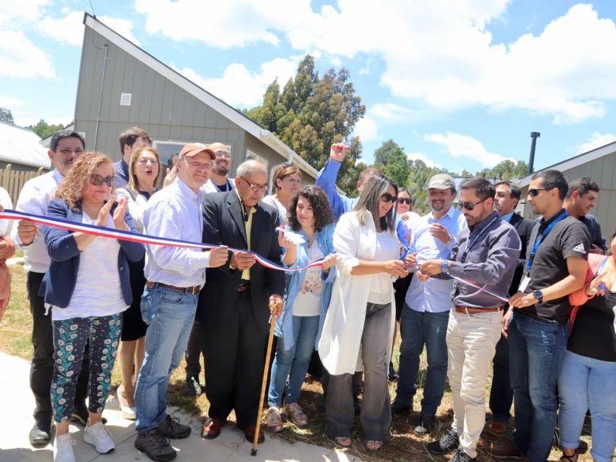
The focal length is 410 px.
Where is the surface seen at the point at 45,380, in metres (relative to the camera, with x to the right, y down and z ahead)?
(-2.00, 1.14, 3.19)

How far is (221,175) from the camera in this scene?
4420 millimetres

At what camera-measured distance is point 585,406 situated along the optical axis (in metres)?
3.17

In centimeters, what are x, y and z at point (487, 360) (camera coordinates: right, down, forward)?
(141, 101, 322)

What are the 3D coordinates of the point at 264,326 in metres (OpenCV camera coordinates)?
(-0.36, 0.80, 3.46)

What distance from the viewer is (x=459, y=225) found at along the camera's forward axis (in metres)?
4.24

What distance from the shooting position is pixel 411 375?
13.7 feet

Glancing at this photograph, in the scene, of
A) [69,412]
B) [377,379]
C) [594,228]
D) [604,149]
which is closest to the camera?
[69,412]

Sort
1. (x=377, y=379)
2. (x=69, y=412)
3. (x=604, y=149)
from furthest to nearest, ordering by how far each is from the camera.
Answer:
1. (x=604, y=149)
2. (x=377, y=379)
3. (x=69, y=412)

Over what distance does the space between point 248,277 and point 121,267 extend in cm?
95

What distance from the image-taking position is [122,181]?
385cm

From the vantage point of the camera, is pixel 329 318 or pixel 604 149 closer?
pixel 329 318

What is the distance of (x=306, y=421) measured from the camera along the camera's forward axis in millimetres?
3842

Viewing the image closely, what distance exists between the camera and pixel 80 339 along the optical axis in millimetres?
2871

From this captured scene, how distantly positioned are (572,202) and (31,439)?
16.3 ft

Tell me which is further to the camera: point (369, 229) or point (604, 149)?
point (604, 149)

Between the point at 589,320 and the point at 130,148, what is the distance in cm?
430

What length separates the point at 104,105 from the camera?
11724 millimetres

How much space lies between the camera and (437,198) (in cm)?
416

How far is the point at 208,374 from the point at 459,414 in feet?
7.05

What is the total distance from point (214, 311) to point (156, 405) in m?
0.81

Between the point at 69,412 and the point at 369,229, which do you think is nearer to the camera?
the point at 69,412

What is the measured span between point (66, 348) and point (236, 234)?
1.40 meters
